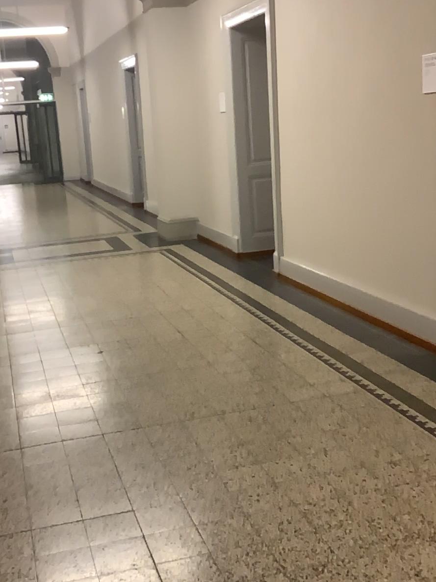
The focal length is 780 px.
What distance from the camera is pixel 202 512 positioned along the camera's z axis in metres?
3.06

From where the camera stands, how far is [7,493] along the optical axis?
10.7 ft

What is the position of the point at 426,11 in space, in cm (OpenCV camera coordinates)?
(118, -158, 448)

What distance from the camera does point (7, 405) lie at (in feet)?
14.0

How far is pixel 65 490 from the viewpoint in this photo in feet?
10.8

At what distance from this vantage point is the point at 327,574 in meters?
2.61

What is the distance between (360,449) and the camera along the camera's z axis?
3531 mm

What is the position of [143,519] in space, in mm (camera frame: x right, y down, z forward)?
(-287, 876, 3019)

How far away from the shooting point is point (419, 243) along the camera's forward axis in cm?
490

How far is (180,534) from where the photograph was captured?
2907 millimetres

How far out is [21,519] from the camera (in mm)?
3049

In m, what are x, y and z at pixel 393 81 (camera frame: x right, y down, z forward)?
(1.08, -1.29, 4.86)
